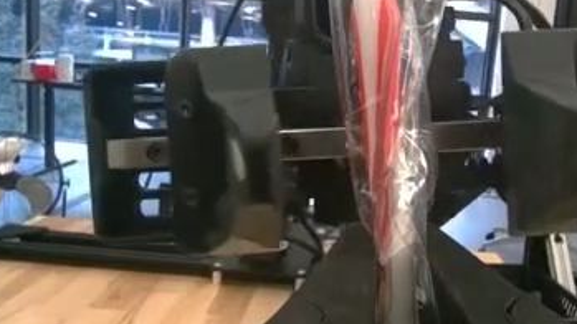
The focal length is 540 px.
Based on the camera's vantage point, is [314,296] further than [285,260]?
No

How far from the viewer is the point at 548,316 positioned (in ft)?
0.211

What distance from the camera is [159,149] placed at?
0.569 ft

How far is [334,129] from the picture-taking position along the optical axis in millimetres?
174

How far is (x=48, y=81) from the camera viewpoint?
4.250 meters

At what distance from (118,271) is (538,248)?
553 mm

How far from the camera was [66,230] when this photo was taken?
849mm

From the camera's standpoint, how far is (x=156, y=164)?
17.3 cm

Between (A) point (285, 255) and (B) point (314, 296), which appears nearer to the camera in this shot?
(B) point (314, 296)

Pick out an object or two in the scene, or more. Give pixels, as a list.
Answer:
- packet (386, 63)

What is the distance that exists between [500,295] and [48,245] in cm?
80.1

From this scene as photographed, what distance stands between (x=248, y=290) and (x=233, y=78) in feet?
1.906

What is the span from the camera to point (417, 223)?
0.091 meters

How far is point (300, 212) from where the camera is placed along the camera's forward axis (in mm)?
177

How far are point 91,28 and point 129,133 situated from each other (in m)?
4.820

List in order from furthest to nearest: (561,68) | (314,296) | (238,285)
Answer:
(238,285)
(561,68)
(314,296)

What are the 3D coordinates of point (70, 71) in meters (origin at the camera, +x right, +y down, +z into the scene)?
(-1.652, -0.691, 4.277)

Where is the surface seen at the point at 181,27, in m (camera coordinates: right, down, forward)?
(-0.868, -1.107, 4.490)
